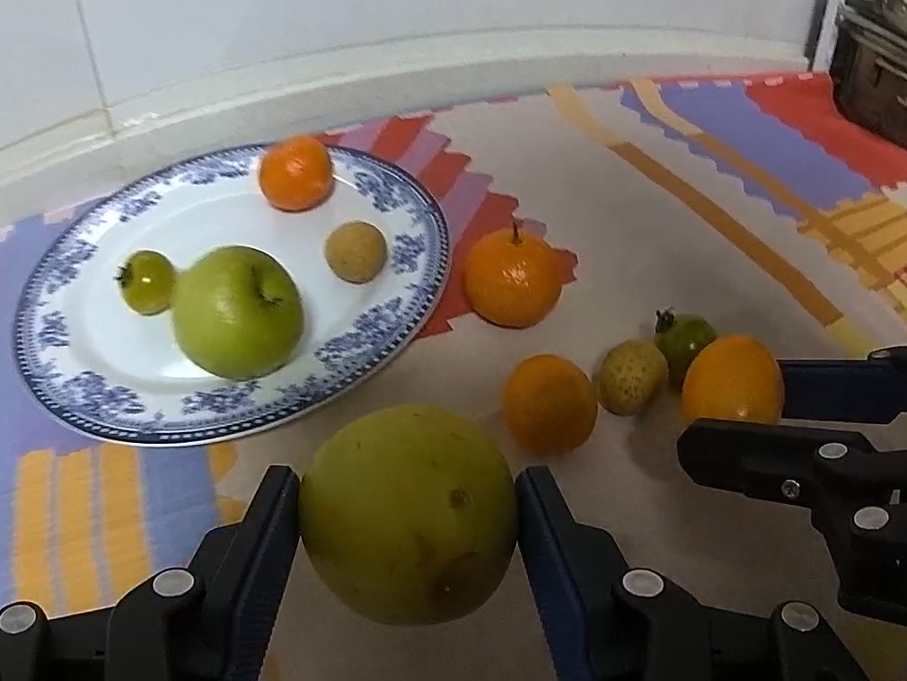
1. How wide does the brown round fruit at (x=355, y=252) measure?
2.7 cm
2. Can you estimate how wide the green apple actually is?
4.8 cm
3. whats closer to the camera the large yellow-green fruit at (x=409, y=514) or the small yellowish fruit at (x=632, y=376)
the large yellow-green fruit
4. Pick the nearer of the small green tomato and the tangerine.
the small green tomato
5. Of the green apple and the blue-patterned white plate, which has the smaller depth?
the green apple
